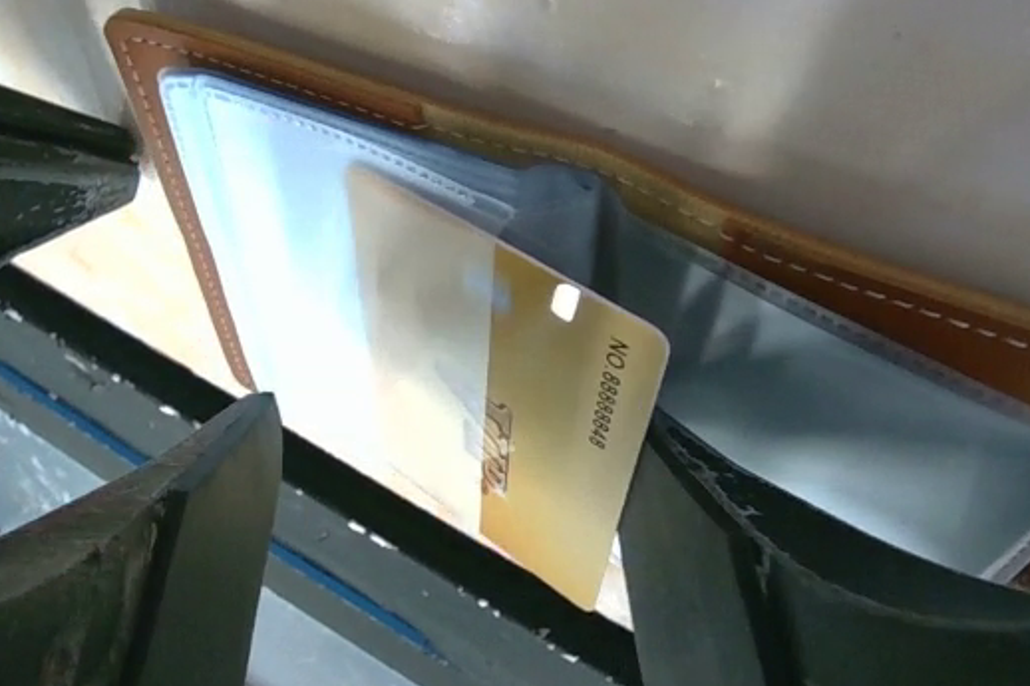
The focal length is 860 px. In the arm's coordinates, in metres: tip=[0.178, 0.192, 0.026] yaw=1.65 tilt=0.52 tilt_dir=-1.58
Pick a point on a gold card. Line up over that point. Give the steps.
Gold card: at (512, 356)
Spot straight below the gripper: (446, 404)
Error right in the image ≈ 0.012 m
Error up in the image ≈ 0.023 m
Image right, in the arm's axes = (cos(yaw), sin(yaw)) = (cos(1.65), sin(1.65)) = (-0.079, 0.997)
Image up, in the arm's axes = (-sin(yaw), cos(yaw)) = (-0.997, -0.079)
Move = error right × image right + error up × image up = 0.012 × (-0.079, 0.997) + 0.023 × (-0.997, -0.079) = (-0.024, 0.010) m
Target = tip + move = (0.178, 0.192) + (-0.024, 0.010) = (0.154, 0.202) m
Distance to move = √((-0.024)² + 0.010²) = 0.026 m
Lined up before the move (within 0.02 m)? 0.026 ≥ 0.02, so no
